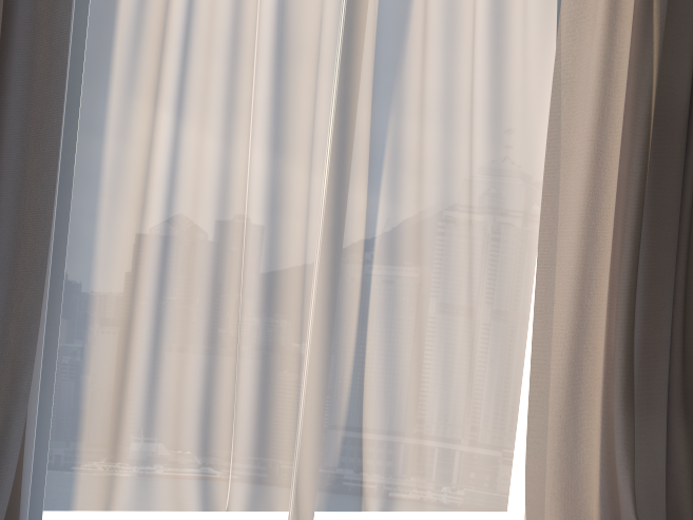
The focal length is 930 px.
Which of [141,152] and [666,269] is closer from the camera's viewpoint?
[141,152]

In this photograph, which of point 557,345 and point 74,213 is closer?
point 74,213

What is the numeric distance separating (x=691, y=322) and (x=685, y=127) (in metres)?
0.64

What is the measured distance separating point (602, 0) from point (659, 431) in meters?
1.40

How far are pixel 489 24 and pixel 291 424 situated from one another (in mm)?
1364

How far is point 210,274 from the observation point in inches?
105

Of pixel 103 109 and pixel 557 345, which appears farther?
pixel 557 345

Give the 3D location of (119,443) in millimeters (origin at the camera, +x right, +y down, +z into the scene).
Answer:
(-644, 522, 2661)

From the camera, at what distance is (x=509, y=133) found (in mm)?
2868

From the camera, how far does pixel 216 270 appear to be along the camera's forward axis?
264 centimetres

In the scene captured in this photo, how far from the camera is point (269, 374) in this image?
2708 mm

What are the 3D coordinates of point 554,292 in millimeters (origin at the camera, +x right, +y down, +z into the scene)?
(664, 104, 2945)

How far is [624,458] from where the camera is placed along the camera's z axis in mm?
2874

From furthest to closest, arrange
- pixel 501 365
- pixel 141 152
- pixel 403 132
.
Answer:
pixel 501 365
pixel 403 132
pixel 141 152

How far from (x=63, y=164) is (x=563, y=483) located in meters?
1.82

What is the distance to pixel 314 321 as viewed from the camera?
2.81m

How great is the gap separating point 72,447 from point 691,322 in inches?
77.3

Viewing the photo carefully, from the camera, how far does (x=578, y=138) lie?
2917 millimetres

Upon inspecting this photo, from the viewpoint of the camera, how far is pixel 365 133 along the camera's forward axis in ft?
8.89

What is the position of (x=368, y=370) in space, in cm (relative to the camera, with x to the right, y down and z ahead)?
(7, 34, 286)

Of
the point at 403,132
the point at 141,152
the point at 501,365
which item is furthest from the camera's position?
the point at 501,365

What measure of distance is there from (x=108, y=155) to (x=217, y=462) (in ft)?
2.99

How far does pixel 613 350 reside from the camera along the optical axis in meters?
2.97
